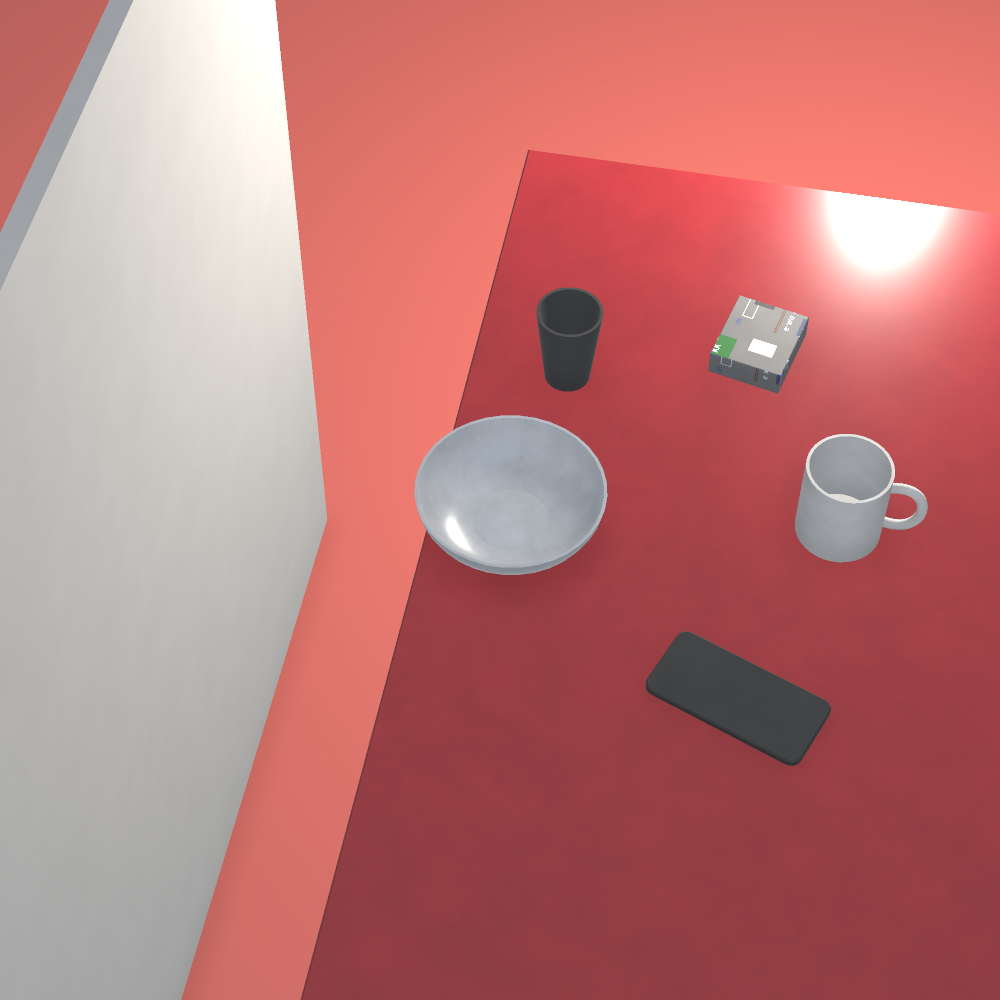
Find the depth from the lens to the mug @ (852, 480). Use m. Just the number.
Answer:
2.04
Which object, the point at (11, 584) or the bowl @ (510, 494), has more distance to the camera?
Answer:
bowl @ (510, 494)
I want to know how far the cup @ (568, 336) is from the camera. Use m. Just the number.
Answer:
2.07
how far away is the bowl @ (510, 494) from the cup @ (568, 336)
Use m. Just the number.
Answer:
0.16
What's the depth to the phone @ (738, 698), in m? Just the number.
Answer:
1.92
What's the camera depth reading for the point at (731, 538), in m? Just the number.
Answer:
2.04
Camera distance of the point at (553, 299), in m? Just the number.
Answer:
2.11
